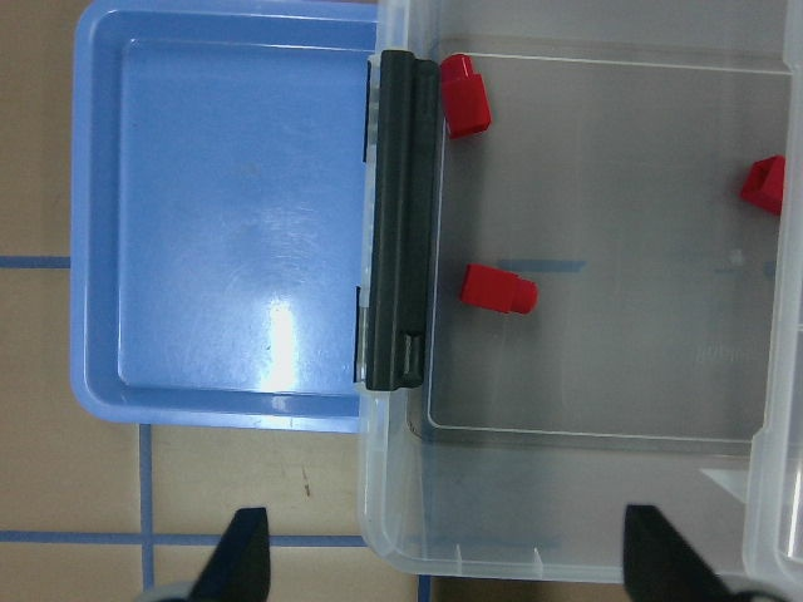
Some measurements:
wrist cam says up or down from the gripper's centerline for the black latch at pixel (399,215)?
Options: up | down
up
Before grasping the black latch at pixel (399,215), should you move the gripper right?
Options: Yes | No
No
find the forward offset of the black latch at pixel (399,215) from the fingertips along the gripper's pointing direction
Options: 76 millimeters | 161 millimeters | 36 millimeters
161 millimeters
